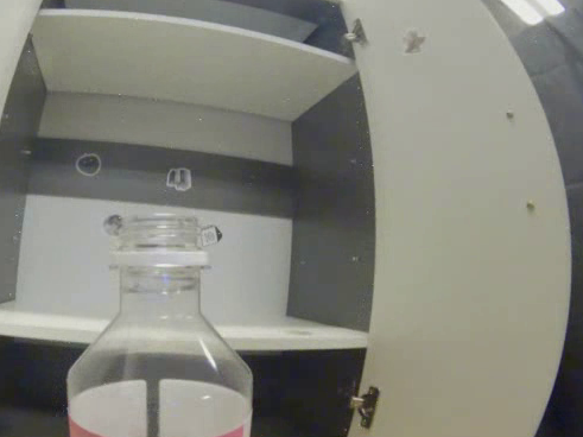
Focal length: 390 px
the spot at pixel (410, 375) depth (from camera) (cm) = 39.7
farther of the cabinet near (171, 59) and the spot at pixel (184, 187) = spot at pixel (184, 187)
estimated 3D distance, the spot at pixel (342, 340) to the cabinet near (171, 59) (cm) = 54.2
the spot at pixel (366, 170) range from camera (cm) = 57.1
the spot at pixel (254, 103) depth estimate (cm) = 73.8
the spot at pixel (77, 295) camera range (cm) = 56.8
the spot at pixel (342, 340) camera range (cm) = 45.3
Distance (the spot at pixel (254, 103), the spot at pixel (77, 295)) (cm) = 54.1
